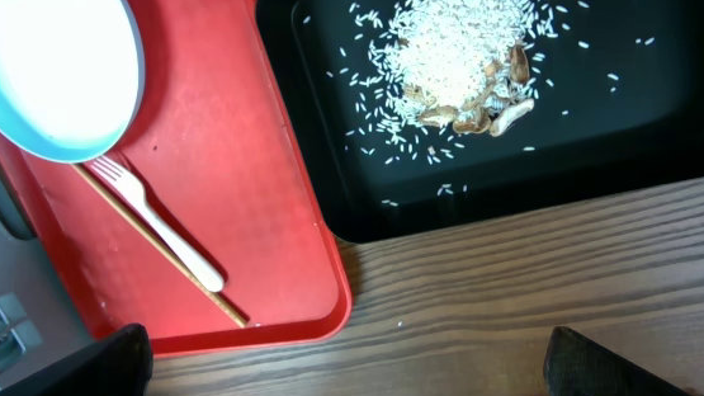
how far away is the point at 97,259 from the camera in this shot about 413 millimeters
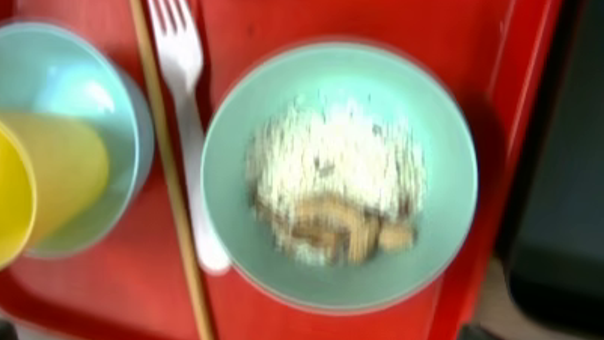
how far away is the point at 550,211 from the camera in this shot about 255 millimeters
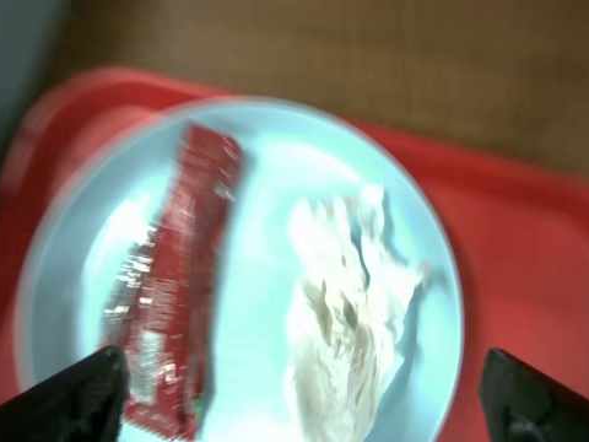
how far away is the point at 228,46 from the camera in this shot about 215 millimeters
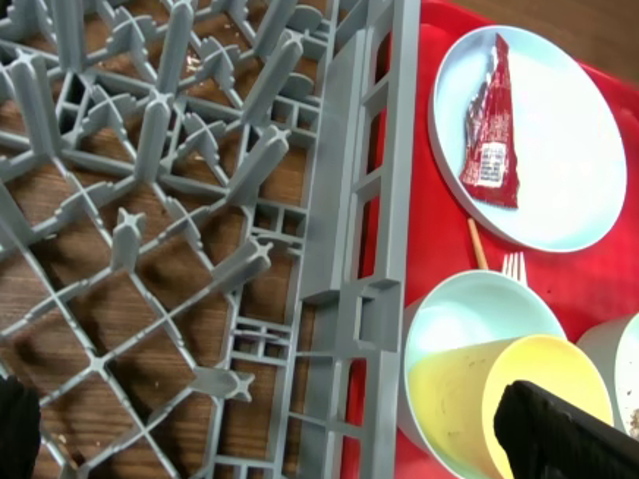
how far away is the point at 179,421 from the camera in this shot about 242 millimeters
